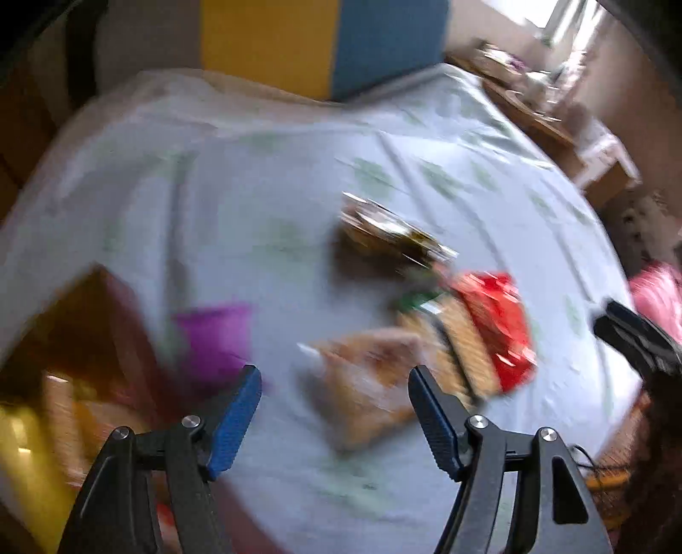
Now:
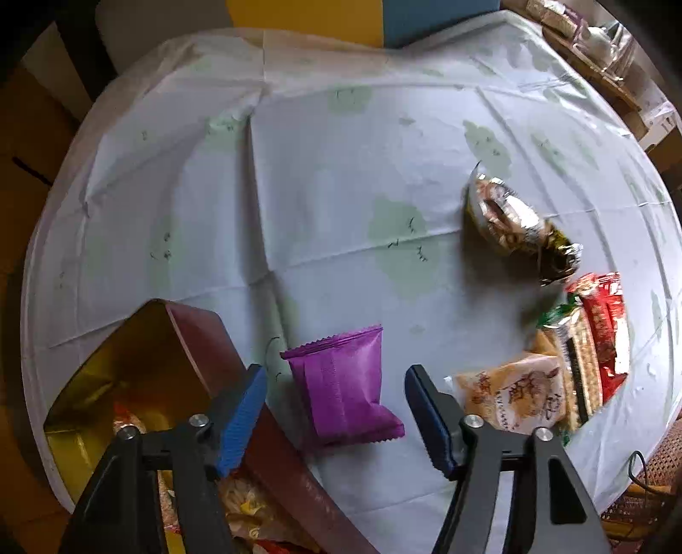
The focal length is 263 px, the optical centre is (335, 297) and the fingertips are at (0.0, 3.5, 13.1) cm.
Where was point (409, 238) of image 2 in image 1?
[290, 245]
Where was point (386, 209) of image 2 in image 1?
[277, 224]
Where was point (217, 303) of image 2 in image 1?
[139, 285]
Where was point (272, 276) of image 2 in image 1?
[180, 267]
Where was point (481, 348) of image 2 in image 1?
[341, 325]
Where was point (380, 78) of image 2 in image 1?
[308, 126]
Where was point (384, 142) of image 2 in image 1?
[289, 175]
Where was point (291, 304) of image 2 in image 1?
[191, 287]
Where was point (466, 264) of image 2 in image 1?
[336, 264]
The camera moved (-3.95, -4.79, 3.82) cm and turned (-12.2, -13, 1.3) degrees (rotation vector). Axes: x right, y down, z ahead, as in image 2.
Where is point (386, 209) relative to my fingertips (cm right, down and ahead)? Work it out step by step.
Match in image 1: (277, 224)
Lens distortion: too large to triangulate
Depth by eye ≈ 15.8 cm
Right of the camera ≈ 3.3 cm
Down from the camera ≈ -5.6 cm
Offset = (right, down, depth) - fingertips = (3.3, -5.6, 15.8) - (0.0, 3.5, 13.1) = (3.3, -9.1, 2.7) cm
Between the fingers? no
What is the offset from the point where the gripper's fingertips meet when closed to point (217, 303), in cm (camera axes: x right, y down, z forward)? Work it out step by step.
Match in image 1: (139, 285)
Lens distortion: noticeable, but triangulation still works here
With the camera's turn undone = (139, 285) rotated by (12.2, 13, -1.3) degrees = (215, 236)
Disparity in y = 236 - 303 = -67 px
Pixels from centre = 236 - 297 = -61 px
Depth = (focal length × move down - pixels from centre × move ahead) / disparity = (263 × (-4.79) - (-61) × 3.82) / (-67) = (-1259.77 - (-233.02)) / (-67) = -1026.75 / (-67) = 15.3 cm
Right of the camera ≈ -7.4 cm
Down from the camera ≈ 0.3 cm
Offset = (right, down, depth) - fingertips = (-7.4, 0.3, 15.3) - (0.0, 3.5, 13.1) = (-7.4, -3.2, 2.2) cm
Between the fingers? no
